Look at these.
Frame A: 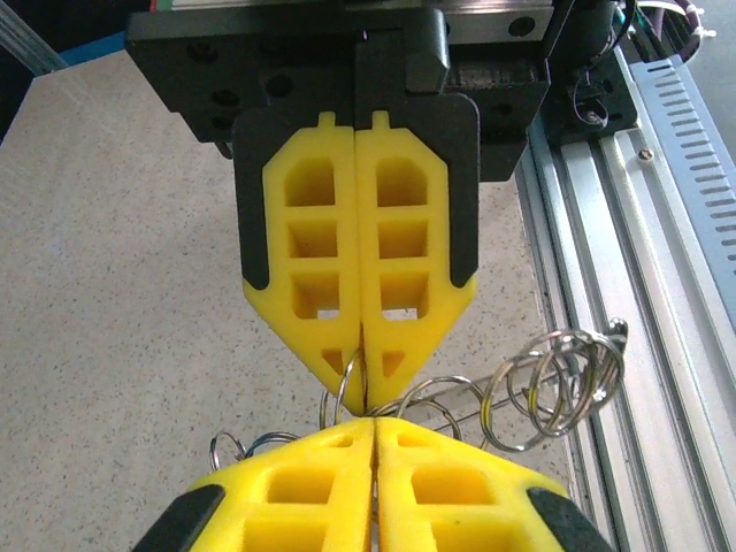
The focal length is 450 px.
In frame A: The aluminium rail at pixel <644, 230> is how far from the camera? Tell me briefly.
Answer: Looks like 323 mm.
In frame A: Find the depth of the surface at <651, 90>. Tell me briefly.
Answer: Looks like 373 mm.
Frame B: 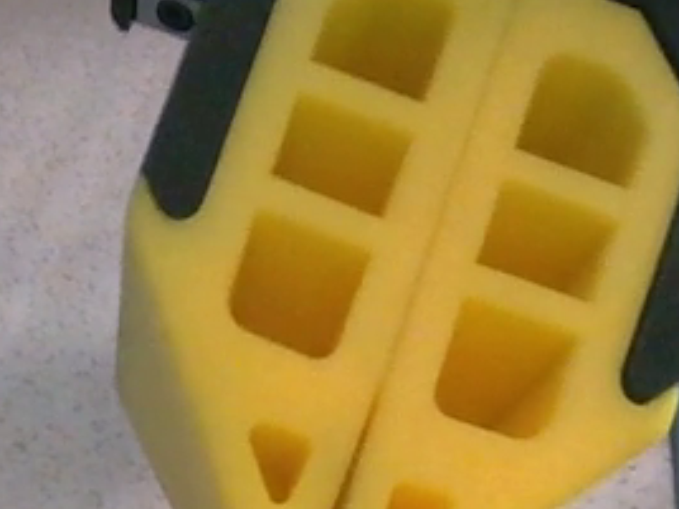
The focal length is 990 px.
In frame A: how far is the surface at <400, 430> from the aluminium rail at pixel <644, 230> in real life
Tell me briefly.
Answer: roughly 317 mm
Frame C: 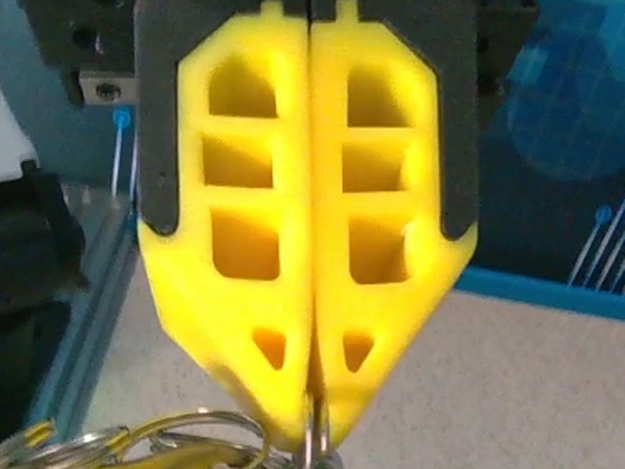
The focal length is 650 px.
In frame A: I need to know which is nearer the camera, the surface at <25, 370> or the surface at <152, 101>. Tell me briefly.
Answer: Looks like the surface at <25, 370>.
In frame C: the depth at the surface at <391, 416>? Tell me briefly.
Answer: 487 mm.
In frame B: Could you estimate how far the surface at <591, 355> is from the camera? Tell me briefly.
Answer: Somewhere near 85 mm.
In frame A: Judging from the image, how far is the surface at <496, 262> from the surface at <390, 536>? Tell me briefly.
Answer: Close to 311 mm.
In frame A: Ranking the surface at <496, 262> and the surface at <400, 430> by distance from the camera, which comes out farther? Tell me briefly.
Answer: That would be the surface at <496, 262>.
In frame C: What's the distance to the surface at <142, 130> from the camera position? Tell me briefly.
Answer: 94 mm, roughly.
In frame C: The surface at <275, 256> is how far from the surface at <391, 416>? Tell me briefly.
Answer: Looks like 414 mm.
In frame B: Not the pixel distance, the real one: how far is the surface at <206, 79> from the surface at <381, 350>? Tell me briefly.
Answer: 28 mm or so.
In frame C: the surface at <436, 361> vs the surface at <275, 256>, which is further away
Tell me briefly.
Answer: Probably the surface at <436, 361>.
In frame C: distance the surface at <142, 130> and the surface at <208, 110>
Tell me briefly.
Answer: Estimated: 10 mm.
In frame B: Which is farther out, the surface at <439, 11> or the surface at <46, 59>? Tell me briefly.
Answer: The more distant is the surface at <46, 59>.
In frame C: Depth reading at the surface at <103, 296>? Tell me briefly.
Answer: Approximately 530 mm.
